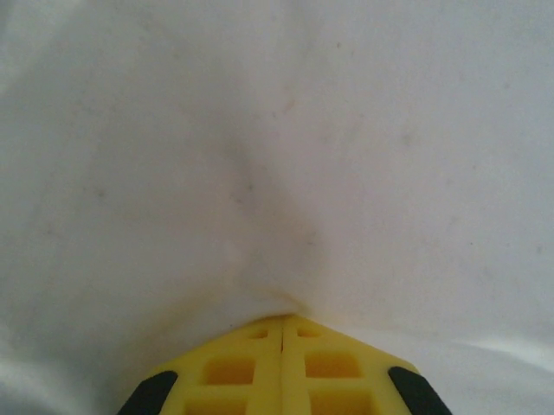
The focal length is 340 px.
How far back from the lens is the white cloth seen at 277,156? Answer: 8 centimeters.
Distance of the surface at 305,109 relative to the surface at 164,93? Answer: 3 centimeters.
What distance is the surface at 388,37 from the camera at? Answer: 9 centimeters.
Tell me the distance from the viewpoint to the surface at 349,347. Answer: 7 centimeters.
